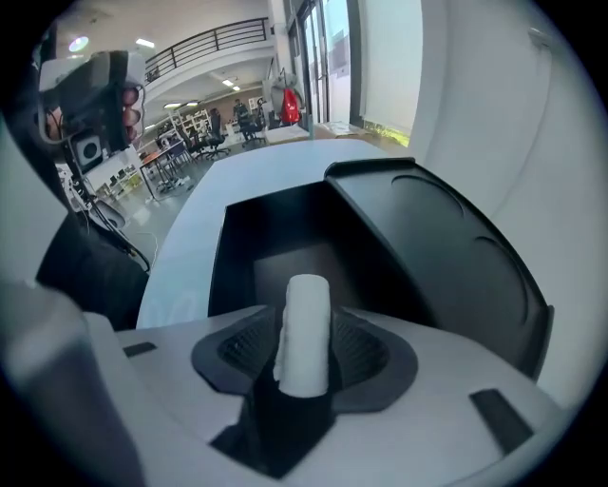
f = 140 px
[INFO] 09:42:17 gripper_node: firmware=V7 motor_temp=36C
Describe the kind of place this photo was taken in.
An indoor workshop or open office

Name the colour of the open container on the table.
Black

Which one is closer to the lens, pixel (191,306) or pixel (225,126), in this image?
pixel (191,306)

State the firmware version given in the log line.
The firmware version in the log line is V7.

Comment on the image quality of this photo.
The view has strong fisheye distortion with dark corners, and it looks a little soft.

How far off is pixel (198,261) from whoever took this picture? Report lengths in meters.
0.179

How far does pixel (380,141) lie from the point of view of this shot? Report lengths in meters.
0.981

